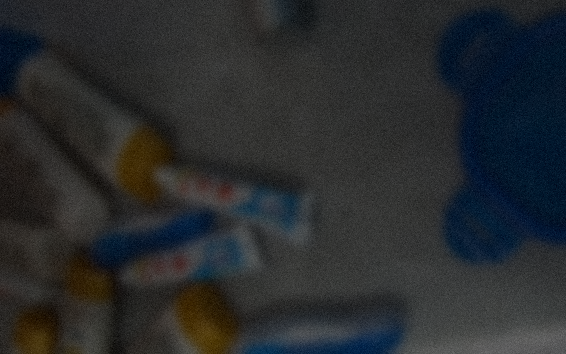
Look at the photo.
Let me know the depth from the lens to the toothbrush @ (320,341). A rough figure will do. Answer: The toothbrush @ (320,341) has a depth from the camera of 193 millimeters.
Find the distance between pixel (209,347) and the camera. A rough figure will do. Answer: The camera sees pixel (209,347) at a depth of 227 millimeters.
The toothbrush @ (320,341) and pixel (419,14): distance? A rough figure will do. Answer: The segment joining the toothbrush @ (320,341) and pixel (419,14) has a length of 158 millimeters.
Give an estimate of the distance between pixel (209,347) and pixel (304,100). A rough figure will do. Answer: In the real scene, pixel (209,347) and pixel (304,100) are separated by 145 millimeters, point to point.
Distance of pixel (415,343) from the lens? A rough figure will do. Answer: Seen from the camera, pixel (415,343) lies at a depth of 181 millimeters.
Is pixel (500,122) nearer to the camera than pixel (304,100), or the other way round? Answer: Comparing pixel (304,100) and pixel (500,122), the smaller distance from the camera belongs to pixel (500,122).
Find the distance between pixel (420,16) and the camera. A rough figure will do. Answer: The distance from the camera to pixel (420,16) comes out to 175 millimeters.
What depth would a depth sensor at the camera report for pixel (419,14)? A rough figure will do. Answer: In camera coordinates, pixel (419,14) has a depth of 175 millimeters.
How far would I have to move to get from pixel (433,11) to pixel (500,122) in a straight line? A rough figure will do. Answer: The real-world distance between pixel (433,11) and pixel (500,122) is approximately 57 millimeters.
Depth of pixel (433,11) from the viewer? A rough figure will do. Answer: Pixel (433,11) sits 172 millimeters from the camera.
